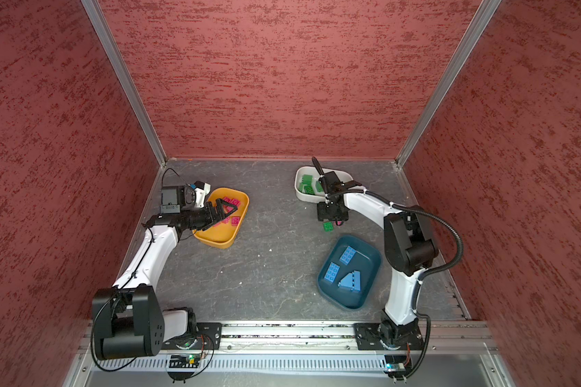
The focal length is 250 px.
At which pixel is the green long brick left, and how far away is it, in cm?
(305, 188), 111.8 cm
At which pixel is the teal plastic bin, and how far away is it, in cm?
(367, 259), 91.5 cm
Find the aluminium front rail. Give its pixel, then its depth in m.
(462, 336), 0.768 m
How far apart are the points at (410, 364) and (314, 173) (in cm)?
75.4
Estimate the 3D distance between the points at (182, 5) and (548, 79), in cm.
101.6
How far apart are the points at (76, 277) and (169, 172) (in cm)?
58.4
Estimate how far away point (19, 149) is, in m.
0.557
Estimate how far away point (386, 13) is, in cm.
79.3
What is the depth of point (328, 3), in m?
0.767
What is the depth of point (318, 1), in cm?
76.0
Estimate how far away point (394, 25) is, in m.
0.818
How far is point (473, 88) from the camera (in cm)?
84.5
